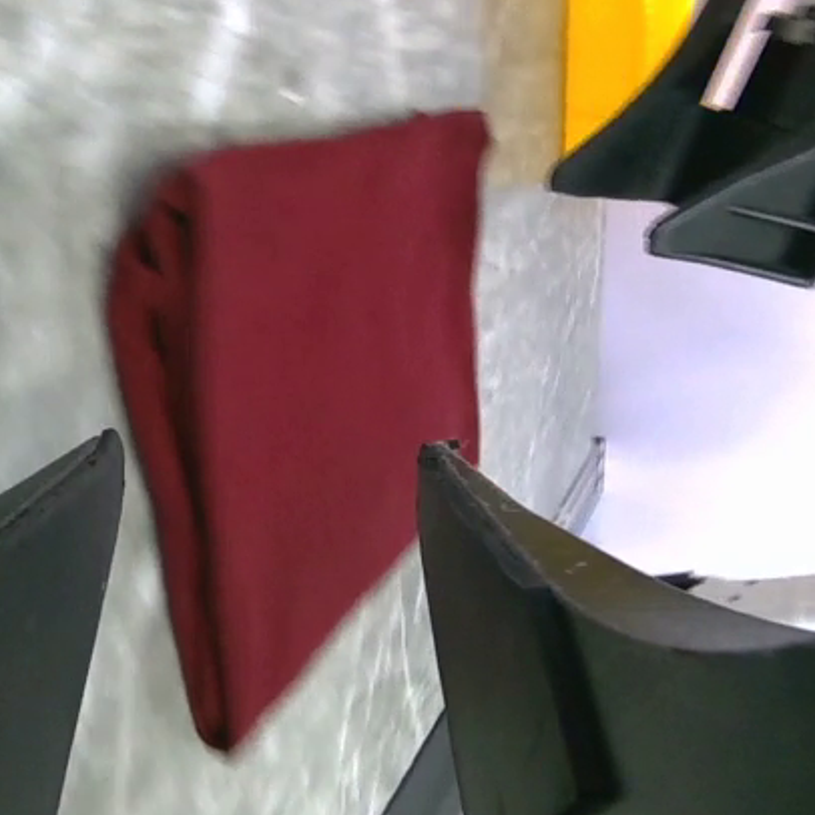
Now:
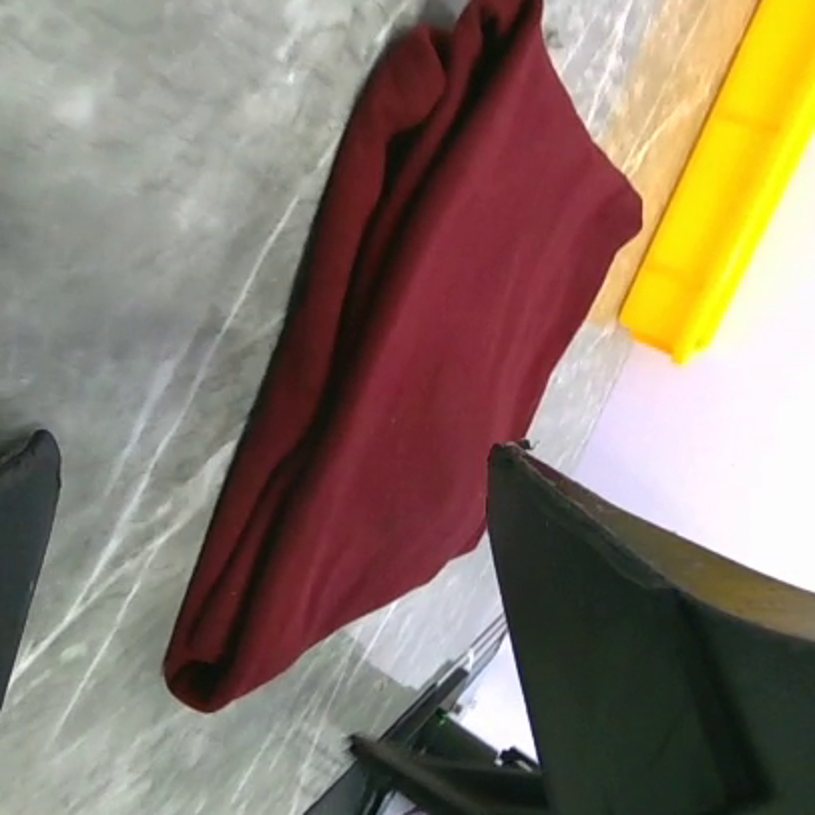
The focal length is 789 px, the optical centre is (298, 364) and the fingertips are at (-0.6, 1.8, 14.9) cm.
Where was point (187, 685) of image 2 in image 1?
[214, 739]
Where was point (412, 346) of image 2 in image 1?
[262, 429]
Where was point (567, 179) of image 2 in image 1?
[367, 181]
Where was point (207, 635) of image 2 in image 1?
[207, 702]
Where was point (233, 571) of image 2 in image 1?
[201, 651]
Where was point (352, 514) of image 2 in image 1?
[285, 560]
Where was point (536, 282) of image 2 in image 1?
[394, 254]
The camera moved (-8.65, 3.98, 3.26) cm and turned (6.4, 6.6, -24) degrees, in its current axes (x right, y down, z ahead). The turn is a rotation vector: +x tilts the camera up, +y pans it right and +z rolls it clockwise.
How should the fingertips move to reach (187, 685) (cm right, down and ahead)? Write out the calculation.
Match in image 1: (214, 739)
Lens distortion: small
Without the rotation = (214, 739) rotated by (-6.4, -6.6, 24) degrees = (-64, 771)
Disparity in x = -64 - 187 = -251 px
Pixels from centre = -64 - 298 = -362 px
Depth = (focal length * move right - pixels from centre * move ahead) / disparity = (789 * (-8.65) - (-362) * 3.26) / (-251) = (-6824.85 - (-1180.12)) / (-251) = -5644.73 / (-251) = 22.5 cm
Right of the camera = (x - centre x) * depth / focal length = (187 - 298) * 22.5 / 789 = -3.2 cm
Down from the camera = (y - centre y) * depth / focal length = (685 - 364) * 22.5 / 789 = 9.2 cm
Offset = (right, down, depth) - fingertips = (-3.2, 9.2, 22.5) - (-0.6, 1.8, 14.9) = (-2.6, 7.4, 7.6) cm
Would the fingertips close on that exact spot? no
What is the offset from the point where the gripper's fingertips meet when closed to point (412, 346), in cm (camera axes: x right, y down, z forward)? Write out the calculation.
Match in image 1: (262, 429)
Lens distortion: small
Without the rotation = (262, 429) rotated by (-6.4, -6.6, 24) degrees = (129, 478)
Disparity in x = 129 - 412 = -283 px
Pixels from centre = 129 - 298 = -169 px
Depth = (focal length * move right - pixels from centre * move ahead) / disparity = (789 * (-8.65) - (-169) * 3.26) / (-283) = (-6824.85 - (-550.94)) / (-283) = -6273.91 / (-283) = 22.2 cm
Right of the camera = (x - centre x) * depth / focal length = (412 - 298) * 22.2 / 789 = 3.2 cm
Down from the camera = (y - centre y) * depth / focal length = (346 - 364) * 22.2 / 789 = -0.5 cm
Offset = (right, down, depth) - fingertips = (3.2, -0.5, 22.2) - (-0.6, 1.8, 14.9) = (3.8, -2.3, 7.3) cm
Would the fingertips close on that exact spot? no
